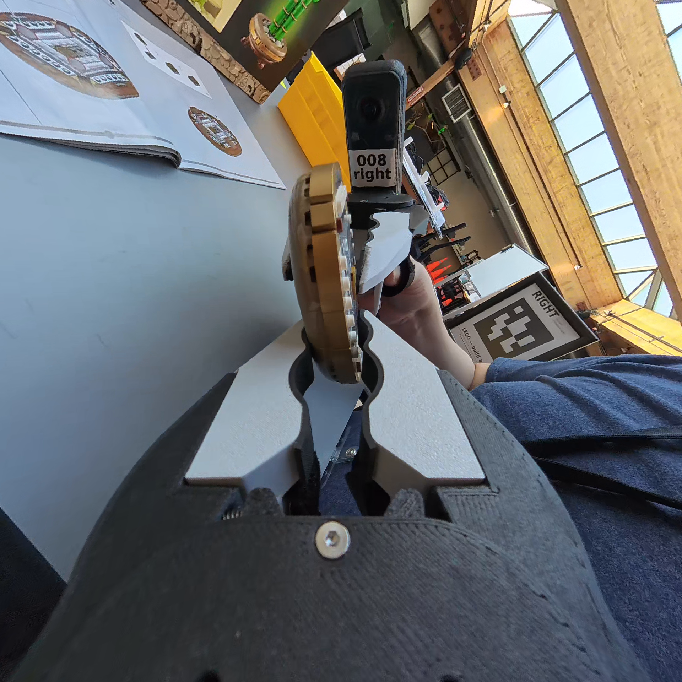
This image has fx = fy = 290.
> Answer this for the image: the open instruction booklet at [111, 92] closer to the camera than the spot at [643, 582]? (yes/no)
no
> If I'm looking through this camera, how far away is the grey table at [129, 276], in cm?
The grey table at [129, 276] sits about 16.3 cm away.
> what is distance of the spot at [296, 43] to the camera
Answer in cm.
40.6 cm.
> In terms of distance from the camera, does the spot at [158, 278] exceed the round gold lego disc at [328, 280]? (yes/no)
yes
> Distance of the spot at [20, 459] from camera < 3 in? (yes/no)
no
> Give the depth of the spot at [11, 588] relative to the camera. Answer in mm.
The camera is 79 mm from the spot at [11, 588].
